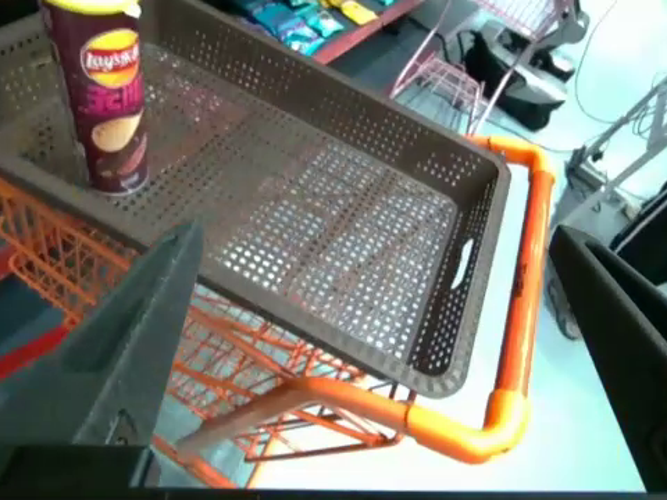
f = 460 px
(1) Guess how far the spot at (232, 102) is from the lens.
A) 23 inches
B) 11 inches
C) 8 inches
D) 16 inches
Solution: A
(2) the depth at the spot at (345, 121)?
A) 23 inches
B) 48 inches
C) 5 inches
D) 11 inches
Solution: A
(3) Assess if the spot at (91, 104) is at a larger distance from the camera than the spot at (632, 410).
A) No
B) Yes
Solution: B
(4) Would you say the spot at (523, 354) lies more than 8 inches from where the camera is?
A) No
B) Yes
Solution: B
